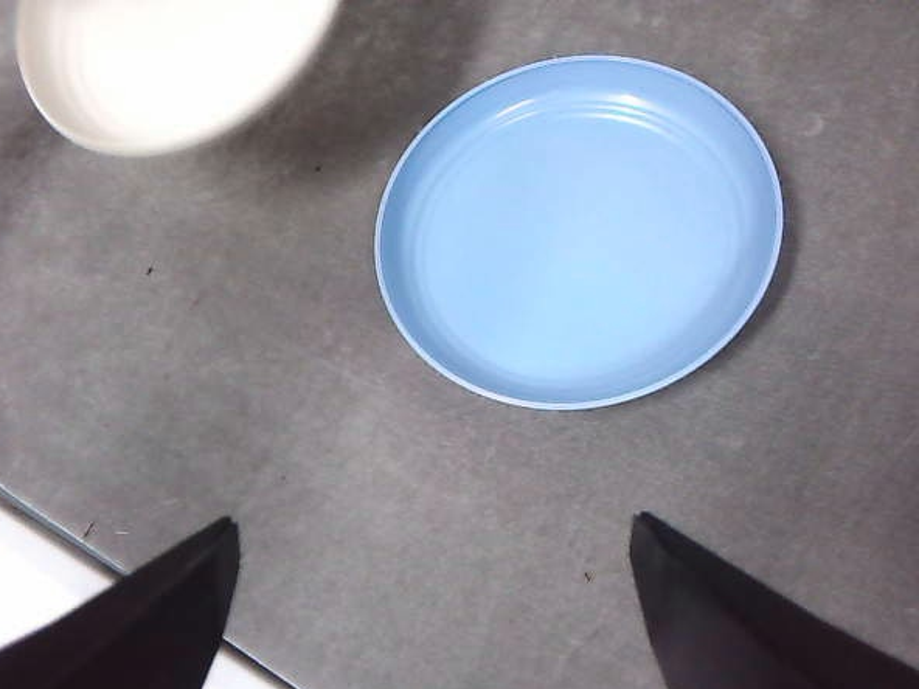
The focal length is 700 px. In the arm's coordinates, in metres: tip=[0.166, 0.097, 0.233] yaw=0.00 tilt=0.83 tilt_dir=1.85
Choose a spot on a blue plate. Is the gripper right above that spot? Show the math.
Blue plate: at (578, 225)
Spot straight below the gripper: (570, 624)
Offset right in the picture ~ 0.020 m
Offset up in the picture ~ 0.198 m
Picture right, in the arm's axes = (cos(yaw), sin(yaw)) = (cos(0.00), sin(0.00)) = (1.000, 0.000)
Picture up, in the arm's axes = (-sin(yaw), cos(yaw)) = (0.000, 1.000)
Move = offset right * picture right + offset up * picture up = 0.020 * (1.000, 0.000) + 0.198 * (0.000, 1.000) = (0.020, 0.198) m
Goal = tip + move = (0.166, 0.097) + (0.020, 0.198) = (0.186, 0.295) m
Length of the move = sqrt(0.020**2 + 0.198**2) = 0.199 m
Lined up (within 0.02 m)? 0.199 >= 0.02, so no
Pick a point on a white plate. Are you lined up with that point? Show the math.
White plate: at (159, 62)
Spot straight below the gripper: (570, 624)
Offset right in the picture ~ -0.225 m
Offset up in the picture ~ 0.331 m
Picture right, in the arm's axes = (cos(yaw), sin(yaw)) = (cos(0.00), sin(0.00)) = (1.000, 0.000)
Picture up, in the arm's axes = (-sin(yaw), cos(yaw)) = (0.000, 1.000)
Move = offset right * picture right + offset up * picture up = -0.225 * (1.000, 0.000) + 0.331 * (0.000, 1.000) = (-0.225, 0.331) m
Goal = tip + move = (0.166, 0.097) + (-0.225, 0.331) = (-0.059, 0.428) m
Length of the move = sqrt((-0.225)**2 + 0.331**2) = 0.400 m
Lined up (within 0.02 m)? 0.400 >= 0.02, so no
